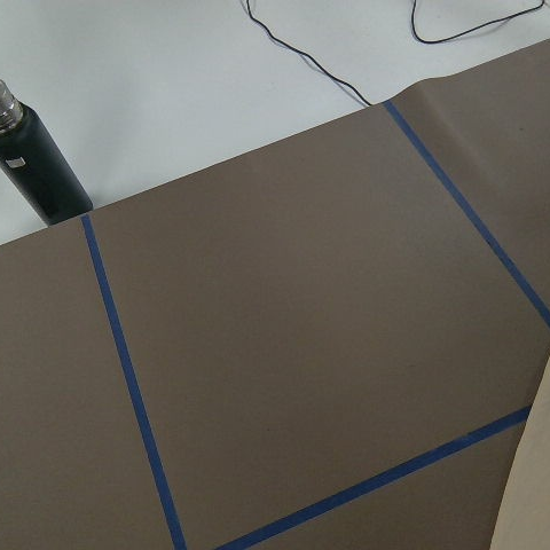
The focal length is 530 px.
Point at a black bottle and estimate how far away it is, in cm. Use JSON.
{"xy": [12, 131], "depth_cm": 59.0}
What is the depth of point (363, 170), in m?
0.628
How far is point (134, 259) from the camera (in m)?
0.597
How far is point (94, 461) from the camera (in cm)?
49.6
